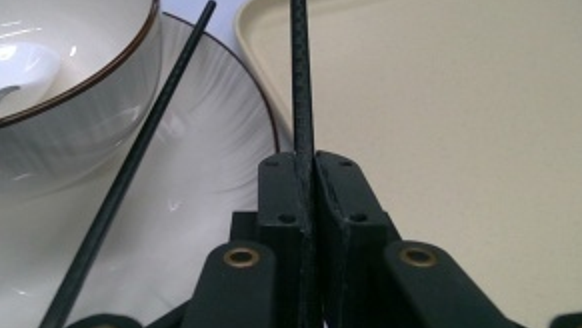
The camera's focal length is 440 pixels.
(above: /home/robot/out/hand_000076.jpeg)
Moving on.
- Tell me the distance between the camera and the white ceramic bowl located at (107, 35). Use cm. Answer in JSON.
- {"answer_cm": 17.6}
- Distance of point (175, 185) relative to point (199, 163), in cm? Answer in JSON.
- {"answer_cm": 1.4}
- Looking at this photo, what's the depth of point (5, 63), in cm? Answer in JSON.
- {"answer_cm": 16.9}
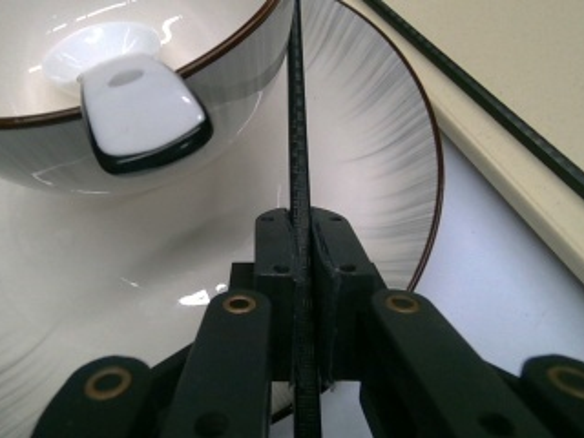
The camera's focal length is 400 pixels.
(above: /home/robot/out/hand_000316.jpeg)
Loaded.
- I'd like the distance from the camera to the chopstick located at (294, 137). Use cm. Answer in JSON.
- {"answer_cm": 11.0}
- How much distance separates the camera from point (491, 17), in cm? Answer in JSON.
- {"answer_cm": 19.2}
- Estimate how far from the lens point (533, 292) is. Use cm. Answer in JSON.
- {"answer_cm": 13.6}
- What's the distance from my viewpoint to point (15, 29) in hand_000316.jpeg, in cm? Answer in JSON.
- {"answer_cm": 12.4}
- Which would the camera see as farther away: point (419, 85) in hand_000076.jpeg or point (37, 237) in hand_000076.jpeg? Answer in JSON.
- {"answer": "point (419, 85) in hand_000076.jpeg"}
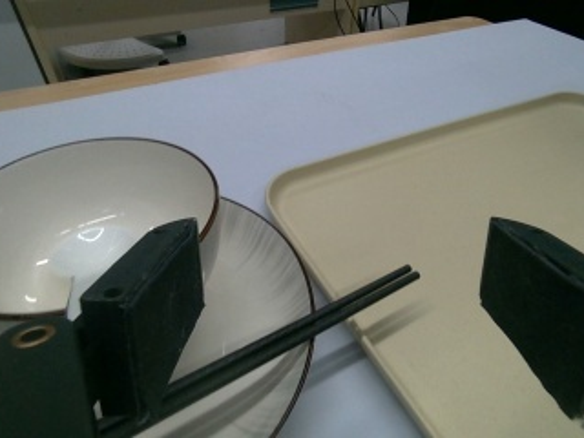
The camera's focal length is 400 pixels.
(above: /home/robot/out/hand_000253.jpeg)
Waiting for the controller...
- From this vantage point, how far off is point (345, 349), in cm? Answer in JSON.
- {"answer_cm": 20.5}
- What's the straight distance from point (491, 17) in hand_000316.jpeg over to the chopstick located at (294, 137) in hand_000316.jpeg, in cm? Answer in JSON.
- {"answer_cm": 14.3}
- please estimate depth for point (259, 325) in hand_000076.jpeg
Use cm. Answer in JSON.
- {"answer_cm": 5.6}
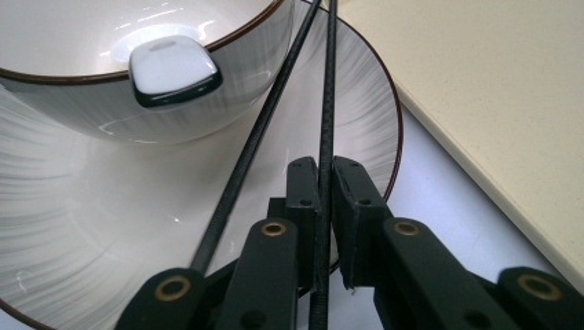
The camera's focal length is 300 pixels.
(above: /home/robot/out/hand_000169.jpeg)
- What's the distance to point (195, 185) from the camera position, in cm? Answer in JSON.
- {"answer_cm": 13.8}
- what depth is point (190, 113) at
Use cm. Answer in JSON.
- {"answer_cm": 9.8}
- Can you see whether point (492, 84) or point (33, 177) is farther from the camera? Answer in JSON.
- {"answer": "point (492, 84)"}
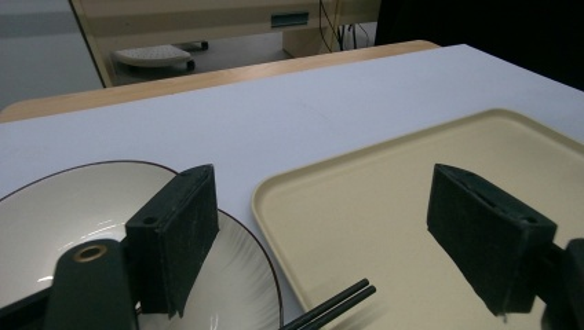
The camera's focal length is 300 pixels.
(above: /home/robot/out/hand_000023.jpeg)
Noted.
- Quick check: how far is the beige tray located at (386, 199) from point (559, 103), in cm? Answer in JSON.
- {"answer_cm": 37.2}
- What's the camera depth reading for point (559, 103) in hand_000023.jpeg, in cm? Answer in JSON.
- {"answer_cm": 43.7}
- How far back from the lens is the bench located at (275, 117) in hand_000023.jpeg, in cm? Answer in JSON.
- {"answer_cm": 36.9}
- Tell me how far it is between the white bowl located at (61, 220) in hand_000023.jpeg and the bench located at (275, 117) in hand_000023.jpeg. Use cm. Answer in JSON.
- {"answer_cm": 24.4}
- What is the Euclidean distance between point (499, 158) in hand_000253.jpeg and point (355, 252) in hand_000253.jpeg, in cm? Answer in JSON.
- {"answer_cm": 17.7}
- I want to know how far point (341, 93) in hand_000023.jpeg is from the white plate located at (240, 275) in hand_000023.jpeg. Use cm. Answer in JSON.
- {"answer_cm": 30.4}
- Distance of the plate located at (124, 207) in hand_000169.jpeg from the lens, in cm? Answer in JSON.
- {"answer_cm": 13.3}
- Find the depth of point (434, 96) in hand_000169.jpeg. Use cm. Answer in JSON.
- {"answer_cm": 16.5}
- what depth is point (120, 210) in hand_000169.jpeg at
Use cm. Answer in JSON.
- {"answer_cm": 13.3}
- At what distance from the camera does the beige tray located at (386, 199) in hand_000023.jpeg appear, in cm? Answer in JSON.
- {"answer_cm": 27.1}
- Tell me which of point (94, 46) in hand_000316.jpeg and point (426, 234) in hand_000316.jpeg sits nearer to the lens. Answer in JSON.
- {"answer": "point (426, 234) in hand_000316.jpeg"}
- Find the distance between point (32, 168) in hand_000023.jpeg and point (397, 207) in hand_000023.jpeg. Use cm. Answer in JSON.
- {"answer_cm": 34.1}
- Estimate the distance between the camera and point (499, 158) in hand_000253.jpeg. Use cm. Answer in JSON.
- {"answer_cm": 33.4}
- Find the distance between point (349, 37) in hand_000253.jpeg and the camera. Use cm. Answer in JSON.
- {"answer_cm": 60.5}
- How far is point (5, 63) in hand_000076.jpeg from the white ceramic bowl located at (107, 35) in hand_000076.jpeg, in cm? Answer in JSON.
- {"answer_cm": 4.3}
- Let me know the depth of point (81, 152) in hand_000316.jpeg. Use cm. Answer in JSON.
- {"answer_cm": 8.3}
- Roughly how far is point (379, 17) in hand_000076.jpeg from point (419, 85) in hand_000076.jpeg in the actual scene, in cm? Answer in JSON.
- {"answer_cm": 5.7}
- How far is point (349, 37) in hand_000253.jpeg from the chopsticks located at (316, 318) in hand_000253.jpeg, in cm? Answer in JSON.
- {"answer_cm": 54.2}
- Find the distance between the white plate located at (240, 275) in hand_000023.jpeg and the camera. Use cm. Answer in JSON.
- {"answer_cm": 19.8}
